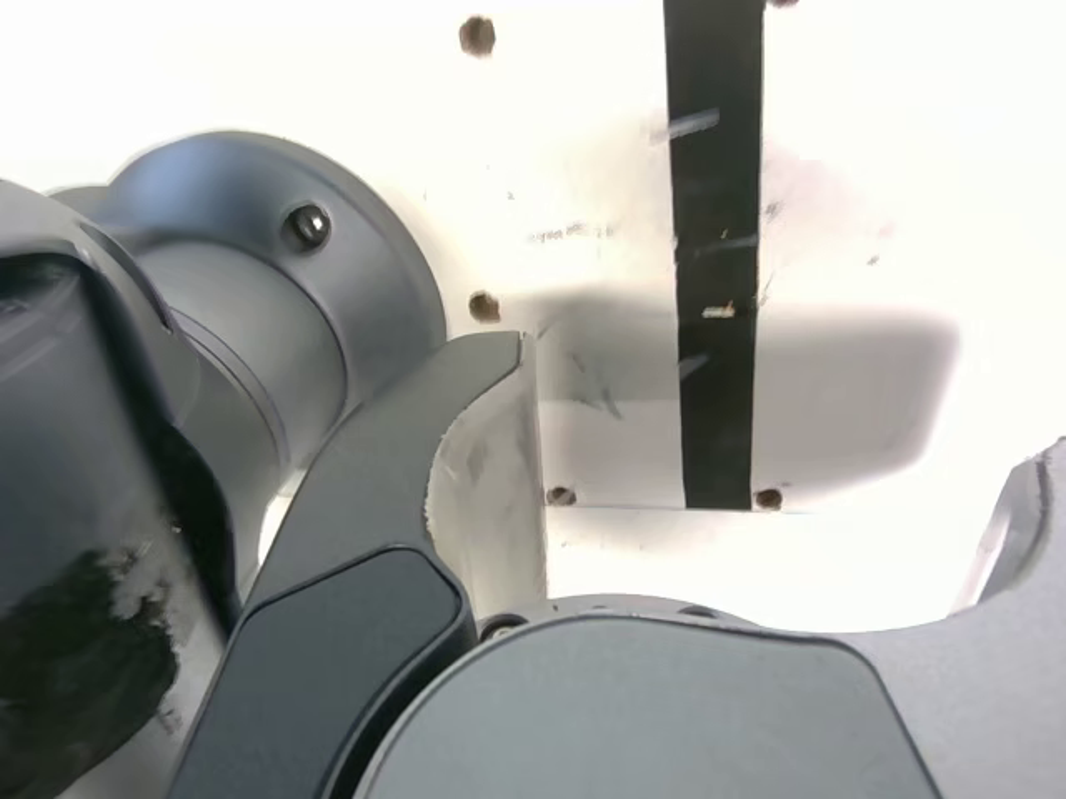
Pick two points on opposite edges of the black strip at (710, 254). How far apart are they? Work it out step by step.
Actual size ≈ 2.0 cm
Endpoints: (675, 254), (757, 254)
Apparent size = 757 - 675 = 82 px
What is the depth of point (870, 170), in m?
0.146
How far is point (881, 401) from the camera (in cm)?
17.7
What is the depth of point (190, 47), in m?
0.161
